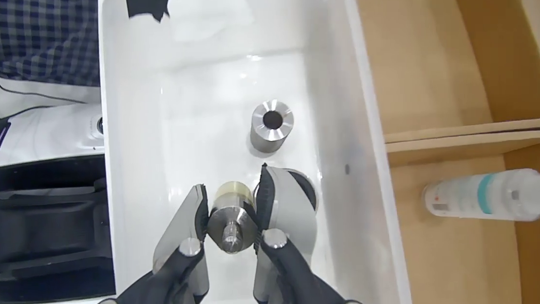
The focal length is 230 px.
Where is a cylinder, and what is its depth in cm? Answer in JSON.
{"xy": [271, 119], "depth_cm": 21.1}
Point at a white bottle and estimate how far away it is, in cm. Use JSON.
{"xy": [483, 192], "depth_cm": 17.3}
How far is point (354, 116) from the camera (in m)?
0.182
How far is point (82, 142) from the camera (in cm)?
50.1
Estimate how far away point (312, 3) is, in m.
0.202
